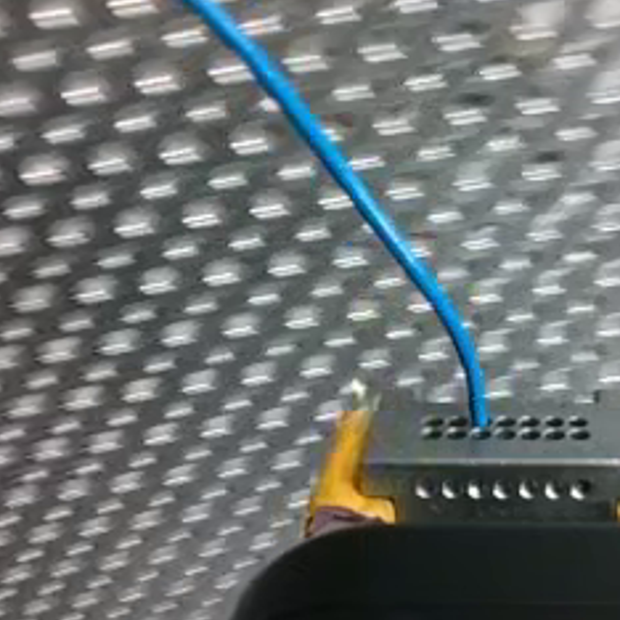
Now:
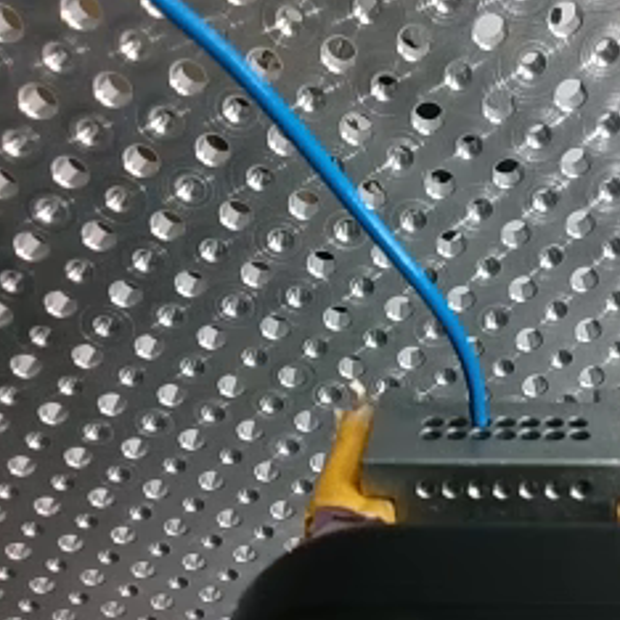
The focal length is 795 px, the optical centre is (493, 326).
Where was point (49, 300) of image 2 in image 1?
[138, 274]
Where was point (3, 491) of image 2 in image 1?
[84, 462]
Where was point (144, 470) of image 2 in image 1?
[222, 445]
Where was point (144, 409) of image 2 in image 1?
[225, 384]
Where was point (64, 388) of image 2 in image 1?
[149, 361]
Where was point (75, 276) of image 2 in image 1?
[165, 251]
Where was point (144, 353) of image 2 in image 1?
[228, 329]
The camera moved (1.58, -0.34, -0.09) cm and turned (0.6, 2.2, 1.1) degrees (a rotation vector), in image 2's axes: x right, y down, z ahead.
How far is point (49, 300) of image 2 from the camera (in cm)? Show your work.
Same point in image 1: (138, 274)
Lens distortion: small
Without the rotation = (138, 274) rotated by (-0.6, -2.2, -1.1) degrees = (100, 289)
Parallax in x = 100 − 49 = 51 px
Pixels from centre = 100 − 493 = -393 px
Depth = (focal length × move right − pixels from centre × move ahead) ÷ parallax = (795 × 1.58 − (-393) × (-0.09)) ÷ 51 = (1256.1 − 35.37) ÷ 51 = 1220.73 ÷ 51 = 23.9 cm
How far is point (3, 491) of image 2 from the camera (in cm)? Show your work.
Same point in image 1: (84, 462)
Lens distortion: small
Without the rotation = (84, 462) rotated by (-0.6, -2.2, -1.1) degrees = (47, 482)
Parallax in x = 47 − 3 = 44 px
Pixels from centre = 47 − 493 = -446 px
Depth = (focal length × move right − pixels from centre × move ahead) ÷ parallax = (795 × 1.58 − (-446) × (-0.09)) ÷ 44 = (1256.1 − 40.14) ÷ 44 = 1215.96 ÷ 44 = 27.6 cm
